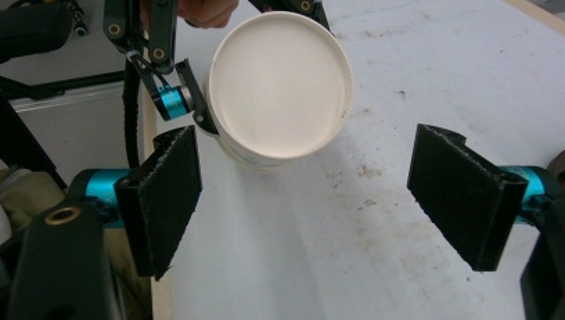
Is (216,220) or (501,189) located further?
(216,220)

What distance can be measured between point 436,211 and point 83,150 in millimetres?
1246

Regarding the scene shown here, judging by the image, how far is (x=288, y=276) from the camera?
210mm

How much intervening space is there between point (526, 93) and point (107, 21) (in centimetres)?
38.2

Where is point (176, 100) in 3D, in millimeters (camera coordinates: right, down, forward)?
(-53, -30, 149)

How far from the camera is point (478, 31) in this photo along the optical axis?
0.393 m

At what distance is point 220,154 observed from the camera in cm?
28.0

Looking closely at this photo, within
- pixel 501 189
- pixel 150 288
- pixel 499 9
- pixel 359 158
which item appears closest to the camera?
pixel 501 189

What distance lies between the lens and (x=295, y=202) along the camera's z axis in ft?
0.807

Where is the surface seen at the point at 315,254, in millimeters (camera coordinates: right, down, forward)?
(24, 69, 219)

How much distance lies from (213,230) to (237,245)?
23 millimetres

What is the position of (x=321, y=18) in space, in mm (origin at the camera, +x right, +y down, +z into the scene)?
(22, -79, 168)

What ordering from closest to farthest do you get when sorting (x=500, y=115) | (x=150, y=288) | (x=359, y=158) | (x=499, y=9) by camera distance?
(x=359, y=158) < (x=500, y=115) < (x=150, y=288) < (x=499, y=9)

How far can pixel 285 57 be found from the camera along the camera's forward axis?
0.123 m

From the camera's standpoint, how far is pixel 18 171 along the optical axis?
1.264 ft

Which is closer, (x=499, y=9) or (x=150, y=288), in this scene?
(x=150, y=288)

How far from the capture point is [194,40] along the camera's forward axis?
15.88 inches

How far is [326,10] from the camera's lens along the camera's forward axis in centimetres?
43.9

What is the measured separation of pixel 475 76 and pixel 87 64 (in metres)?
1.535

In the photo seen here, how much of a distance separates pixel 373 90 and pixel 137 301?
34.6 cm

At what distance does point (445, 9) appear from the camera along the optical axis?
431 mm

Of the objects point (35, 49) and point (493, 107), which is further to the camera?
point (35, 49)
